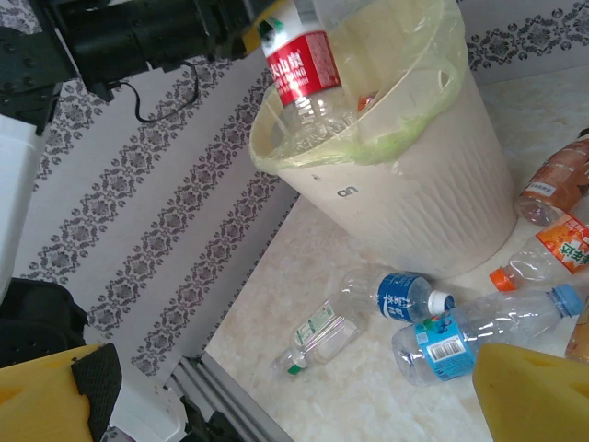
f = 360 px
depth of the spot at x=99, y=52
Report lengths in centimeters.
I'd estimate 29.5 cm.

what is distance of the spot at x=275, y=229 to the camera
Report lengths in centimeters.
The spot at x=275, y=229 sits about 93.6 cm away.

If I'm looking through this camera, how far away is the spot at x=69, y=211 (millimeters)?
Looks like 673 mm.

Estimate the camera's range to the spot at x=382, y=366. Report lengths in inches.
Its depth is about 19.6 in.

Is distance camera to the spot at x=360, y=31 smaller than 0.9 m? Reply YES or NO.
YES.

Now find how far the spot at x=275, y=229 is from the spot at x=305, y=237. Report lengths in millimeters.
About 166 mm apart.

